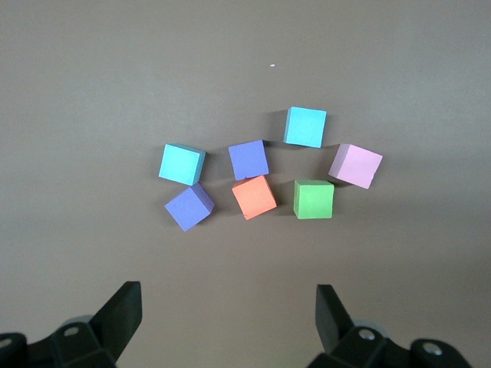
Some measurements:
Question: If the pink block seen at (355, 165) is the target, is a rightward correction in the camera view the wrong move?
(a) yes
(b) no
Answer: b

Question: Suppose the orange block seen at (253, 193) gets packed so it sits right over the pink block seen at (355, 165). In the photo, does the orange block seen at (253, 193) move right or left?
(a) left
(b) right
Answer: b

Question: Gripper's leading side when heading for the green block seen at (314, 195), camera view: left or right?
(a) right
(b) left
Answer: a

